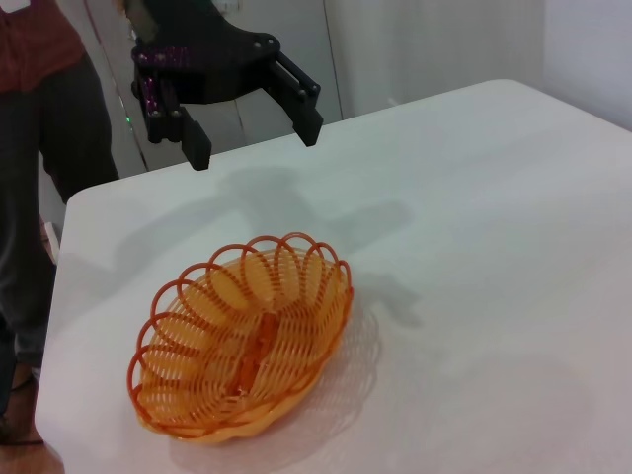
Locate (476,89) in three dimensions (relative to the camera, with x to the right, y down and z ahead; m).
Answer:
(0.208, -0.203, 0.815)

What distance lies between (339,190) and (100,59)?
1506 millimetres

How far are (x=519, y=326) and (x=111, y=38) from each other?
5.743ft

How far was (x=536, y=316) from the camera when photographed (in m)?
0.43

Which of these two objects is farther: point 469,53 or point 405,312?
point 469,53

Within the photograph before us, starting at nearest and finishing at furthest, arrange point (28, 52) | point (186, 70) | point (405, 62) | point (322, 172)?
1. point (186, 70)
2. point (322, 172)
3. point (28, 52)
4. point (405, 62)

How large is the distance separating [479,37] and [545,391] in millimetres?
979

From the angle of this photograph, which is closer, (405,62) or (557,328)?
(557,328)

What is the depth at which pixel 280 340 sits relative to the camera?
42.4cm

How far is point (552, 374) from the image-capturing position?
1.260 feet

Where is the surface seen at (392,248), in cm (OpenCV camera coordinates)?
(6.2, 0.8, 52.6)

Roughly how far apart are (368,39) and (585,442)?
5.247 ft

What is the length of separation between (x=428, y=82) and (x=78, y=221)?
105.0cm

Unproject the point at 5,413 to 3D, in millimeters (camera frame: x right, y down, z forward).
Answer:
(-698, 384, 1327)

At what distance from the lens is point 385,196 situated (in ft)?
1.99

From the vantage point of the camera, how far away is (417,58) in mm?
1506

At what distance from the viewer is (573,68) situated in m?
0.75

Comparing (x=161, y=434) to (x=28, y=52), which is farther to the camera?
(x=28, y=52)

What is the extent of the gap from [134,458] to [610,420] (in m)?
0.29

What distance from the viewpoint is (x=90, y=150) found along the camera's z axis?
1.28 meters

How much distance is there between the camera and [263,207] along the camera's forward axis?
621 mm

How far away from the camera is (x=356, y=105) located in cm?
204.9

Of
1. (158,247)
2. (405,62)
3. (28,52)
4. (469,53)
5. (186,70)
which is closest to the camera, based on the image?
(186,70)
